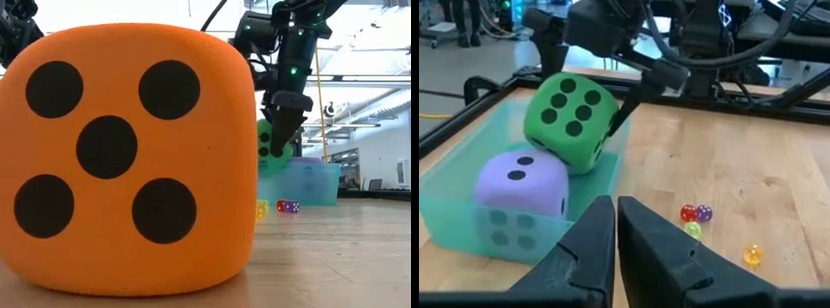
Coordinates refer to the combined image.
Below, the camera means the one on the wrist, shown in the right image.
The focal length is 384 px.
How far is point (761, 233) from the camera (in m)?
0.408
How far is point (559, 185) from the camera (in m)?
0.377
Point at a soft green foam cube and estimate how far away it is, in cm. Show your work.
Position in the image: (569, 122)
Edges: (534, 97), (604, 140)
Apparent span = √((604 − 534)² + (140 − 97)²) = 82 px
Actual span ≈ 9.0 cm
Distance = focal length × actual span / apparent span = 384 × 9.0 / 82 = 42.1 cm
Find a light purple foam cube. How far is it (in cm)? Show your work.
Position in the image: (522, 182)
Edges: (479, 172), (568, 186)
Apparent span = √((568 − 479)² + (186 − 172)²) = 90 px
Actual span ≈ 8.8 cm
Distance = focal length × actual span / apparent span = 384 × 8.8 / 90 = 37.5 cm
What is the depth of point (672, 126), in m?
0.640
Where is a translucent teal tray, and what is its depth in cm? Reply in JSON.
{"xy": [452, 203], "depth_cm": 33.5}
